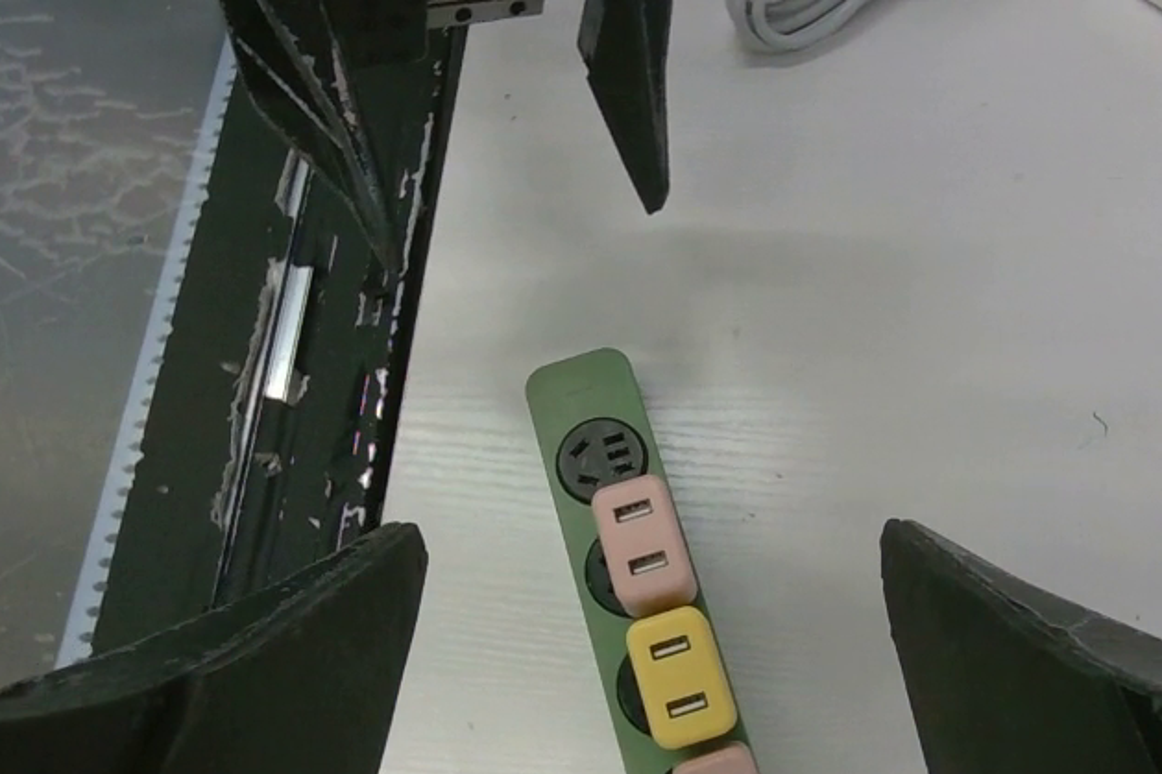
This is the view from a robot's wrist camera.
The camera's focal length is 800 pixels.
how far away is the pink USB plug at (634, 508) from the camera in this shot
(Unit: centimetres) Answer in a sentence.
The pink USB plug at (634, 508) sits about 26.5 cm away.

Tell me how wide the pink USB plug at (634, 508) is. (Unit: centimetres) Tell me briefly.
Approximately 2.5 cm.

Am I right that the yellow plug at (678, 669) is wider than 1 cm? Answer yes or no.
yes

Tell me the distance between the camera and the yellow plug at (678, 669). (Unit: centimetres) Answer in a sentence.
I'd estimate 24.6 cm.

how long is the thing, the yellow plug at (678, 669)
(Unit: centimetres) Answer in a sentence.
It's about 4.0 cm long.

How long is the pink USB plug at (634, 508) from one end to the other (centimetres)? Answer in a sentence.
I'd guess 4.3 cm.

